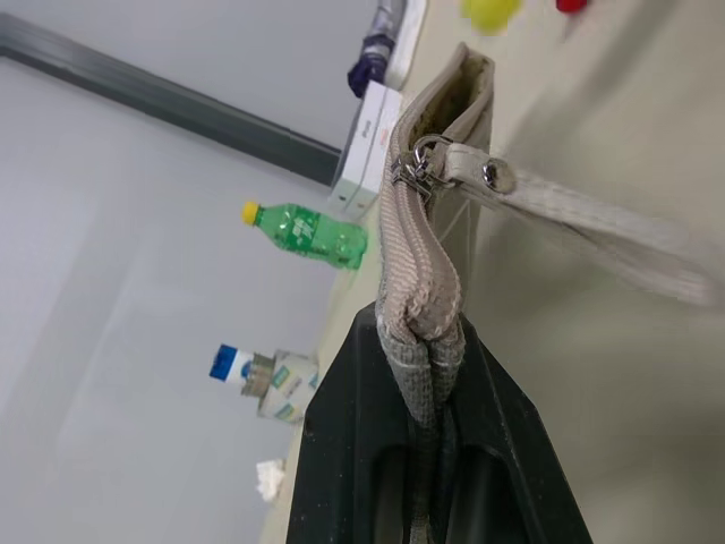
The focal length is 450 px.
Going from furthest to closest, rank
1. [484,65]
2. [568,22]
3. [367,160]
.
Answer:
1. [367,160]
2. [568,22]
3. [484,65]

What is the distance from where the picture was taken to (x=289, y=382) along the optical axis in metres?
0.540

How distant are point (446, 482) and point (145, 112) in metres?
0.986

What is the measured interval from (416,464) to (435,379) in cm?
1.2

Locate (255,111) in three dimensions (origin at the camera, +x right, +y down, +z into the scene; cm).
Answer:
(-21.9, -33.3, 91.0)

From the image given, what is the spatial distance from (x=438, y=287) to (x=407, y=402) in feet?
0.055

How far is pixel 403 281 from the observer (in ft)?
0.212

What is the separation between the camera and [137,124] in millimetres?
872

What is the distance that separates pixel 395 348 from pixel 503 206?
40mm

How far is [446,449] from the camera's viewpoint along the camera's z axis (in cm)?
6.1

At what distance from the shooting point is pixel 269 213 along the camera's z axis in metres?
0.522

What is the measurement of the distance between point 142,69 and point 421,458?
3.352 ft

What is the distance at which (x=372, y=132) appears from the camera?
0.576 metres

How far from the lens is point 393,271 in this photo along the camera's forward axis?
0.221 ft

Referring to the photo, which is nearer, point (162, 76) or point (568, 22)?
point (568, 22)

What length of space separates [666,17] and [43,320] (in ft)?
2.894

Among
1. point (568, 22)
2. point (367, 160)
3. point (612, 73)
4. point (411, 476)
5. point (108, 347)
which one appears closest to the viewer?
point (411, 476)

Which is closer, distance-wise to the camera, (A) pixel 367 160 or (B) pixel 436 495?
(B) pixel 436 495

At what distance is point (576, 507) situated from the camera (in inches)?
2.21

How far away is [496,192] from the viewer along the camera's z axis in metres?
0.083

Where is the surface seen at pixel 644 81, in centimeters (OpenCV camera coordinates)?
(10.4, -7.2, 16.3)

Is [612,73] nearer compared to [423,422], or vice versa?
[423,422]

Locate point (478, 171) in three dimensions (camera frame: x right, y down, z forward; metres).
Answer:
(0.021, -0.019, 0.082)
